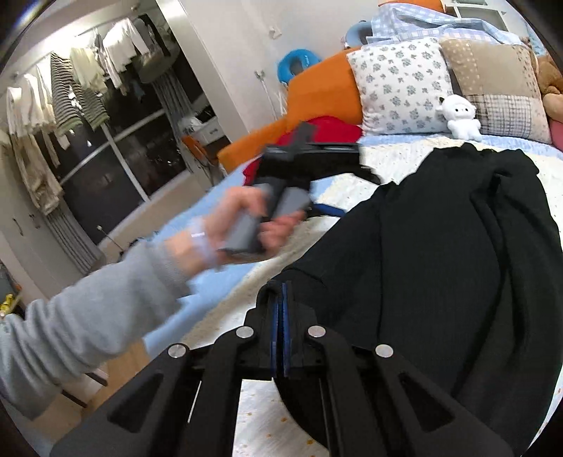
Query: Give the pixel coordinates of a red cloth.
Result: [327, 129]
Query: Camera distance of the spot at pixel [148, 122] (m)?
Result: About 1.97 m.
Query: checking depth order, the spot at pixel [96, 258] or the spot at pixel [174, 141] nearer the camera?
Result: The spot at pixel [96, 258].
